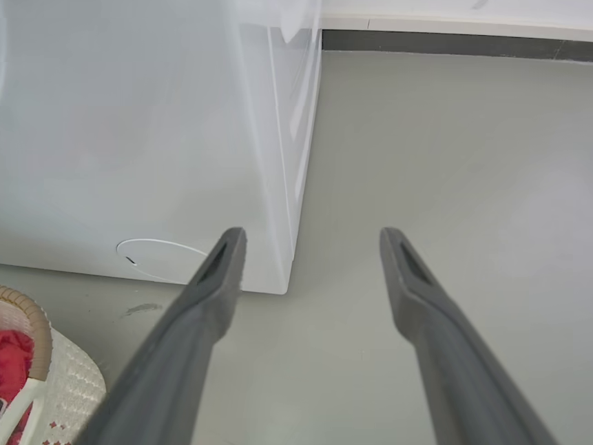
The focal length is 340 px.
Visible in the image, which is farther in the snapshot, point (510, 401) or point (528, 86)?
point (528, 86)

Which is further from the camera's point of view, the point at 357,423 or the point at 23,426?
the point at 357,423

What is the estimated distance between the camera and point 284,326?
40.9cm

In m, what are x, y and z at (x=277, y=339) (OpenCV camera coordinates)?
(-0.022, 0.136, 0.400)

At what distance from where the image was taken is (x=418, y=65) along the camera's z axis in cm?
71.1

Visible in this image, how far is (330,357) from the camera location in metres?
0.385

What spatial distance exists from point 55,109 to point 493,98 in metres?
0.703

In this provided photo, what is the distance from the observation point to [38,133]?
0.209 m

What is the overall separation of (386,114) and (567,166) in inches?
12.19

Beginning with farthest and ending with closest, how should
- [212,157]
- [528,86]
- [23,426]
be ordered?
1. [528,86]
2. [23,426]
3. [212,157]

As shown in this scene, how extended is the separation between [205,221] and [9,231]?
8.76 inches

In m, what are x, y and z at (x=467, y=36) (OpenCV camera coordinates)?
(0.359, -0.392, 0.692)

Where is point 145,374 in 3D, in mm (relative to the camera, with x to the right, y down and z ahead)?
(-29, 29, 65)

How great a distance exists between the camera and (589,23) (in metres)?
0.633

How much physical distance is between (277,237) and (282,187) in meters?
0.046

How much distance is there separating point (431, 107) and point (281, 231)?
1.579 ft

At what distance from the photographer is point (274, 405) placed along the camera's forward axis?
14.20 inches

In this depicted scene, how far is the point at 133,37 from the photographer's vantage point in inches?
5.91

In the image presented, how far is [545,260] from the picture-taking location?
43.6cm

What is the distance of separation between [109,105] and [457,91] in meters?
0.657

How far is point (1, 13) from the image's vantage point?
0.147 m

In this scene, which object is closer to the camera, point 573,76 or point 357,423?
point 357,423

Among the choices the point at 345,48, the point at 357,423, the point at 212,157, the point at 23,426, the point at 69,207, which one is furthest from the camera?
the point at 345,48
